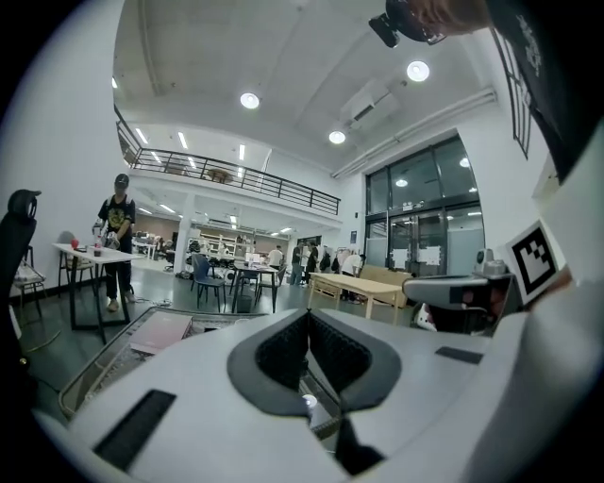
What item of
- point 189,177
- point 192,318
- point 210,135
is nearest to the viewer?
point 192,318

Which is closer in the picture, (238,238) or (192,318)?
(192,318)

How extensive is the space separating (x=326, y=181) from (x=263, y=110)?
3.597 meters

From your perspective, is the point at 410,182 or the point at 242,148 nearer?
the point at 410,182

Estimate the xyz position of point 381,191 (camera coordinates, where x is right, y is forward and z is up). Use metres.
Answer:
(2.702, 4.492, 1.715)

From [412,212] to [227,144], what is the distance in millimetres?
7233

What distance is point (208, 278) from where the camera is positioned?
6.679 ft

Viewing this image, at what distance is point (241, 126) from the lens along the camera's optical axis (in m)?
3.864

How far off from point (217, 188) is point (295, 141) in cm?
337.4

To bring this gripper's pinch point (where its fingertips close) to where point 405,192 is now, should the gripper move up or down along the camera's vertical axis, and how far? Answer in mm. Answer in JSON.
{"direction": "up", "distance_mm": 1507}

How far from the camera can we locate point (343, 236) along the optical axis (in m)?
5.303

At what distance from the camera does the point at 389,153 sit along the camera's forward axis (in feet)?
12.346

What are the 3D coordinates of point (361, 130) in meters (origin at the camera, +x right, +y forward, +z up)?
(1.970, 3.979, 3.792)

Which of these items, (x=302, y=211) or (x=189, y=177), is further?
(x=302, y=211)

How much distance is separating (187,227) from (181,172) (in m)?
1.900

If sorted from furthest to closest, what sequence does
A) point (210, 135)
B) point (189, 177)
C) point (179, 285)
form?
point (210, 135) > point (189, 177) > point (179, 285)

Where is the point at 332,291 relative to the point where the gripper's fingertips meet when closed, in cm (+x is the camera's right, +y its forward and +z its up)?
(75.2, 356.9, -132.9)

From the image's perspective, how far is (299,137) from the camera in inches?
188.19

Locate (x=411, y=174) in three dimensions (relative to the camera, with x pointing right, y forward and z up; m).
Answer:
(3.262, 3.494, 2.035)

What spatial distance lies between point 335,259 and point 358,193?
8.547 ft

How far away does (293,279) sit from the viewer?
4.956 metres

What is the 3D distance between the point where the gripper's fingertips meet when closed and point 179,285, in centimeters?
358.0

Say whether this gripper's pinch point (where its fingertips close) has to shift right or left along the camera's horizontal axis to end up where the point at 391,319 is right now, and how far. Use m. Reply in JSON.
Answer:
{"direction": "right", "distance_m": 1.605}

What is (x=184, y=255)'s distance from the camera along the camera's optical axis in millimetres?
3141

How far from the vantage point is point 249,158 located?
5.859 metres

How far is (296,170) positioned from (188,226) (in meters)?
4.207

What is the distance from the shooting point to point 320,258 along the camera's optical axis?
5580 millimetres
